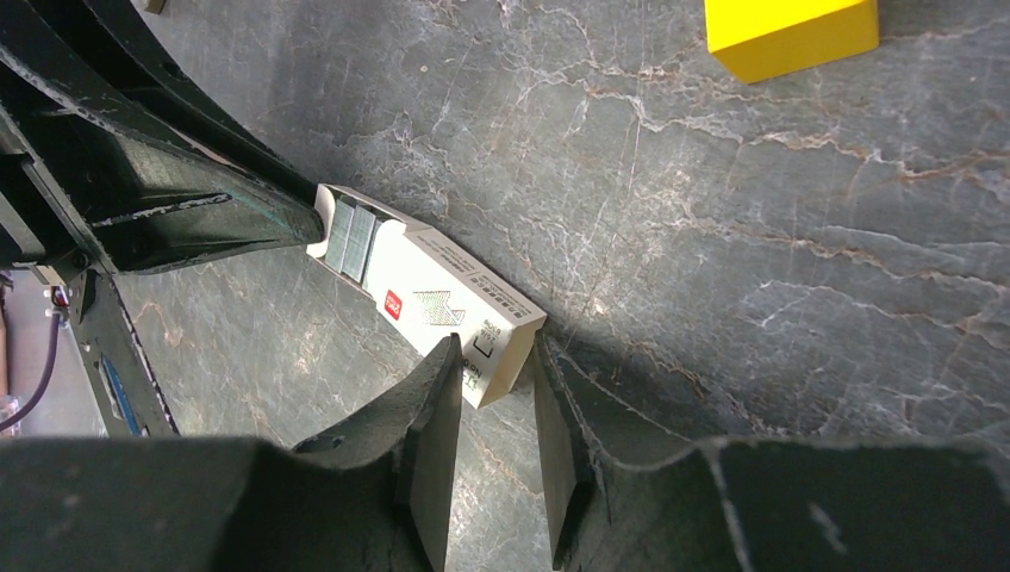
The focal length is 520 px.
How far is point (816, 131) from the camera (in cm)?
10.7
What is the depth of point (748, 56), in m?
0.10
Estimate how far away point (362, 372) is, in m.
0.21
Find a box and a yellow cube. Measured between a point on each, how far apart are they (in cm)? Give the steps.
Box: pixel (436, 292), depth: about 15.9 cm
Yellow cube: pixel (773, 36), depth: about 9.1 cm
Offset in the image plane: about 8.3 cm
Depth offset = 15.9 - 9.1 = 6.8 cm
Straight-line distance = sqrt(offset in the image plane^2 + depth offset^2) = sqrt(8.3^2 + 6.8^2) = 10.7 cm
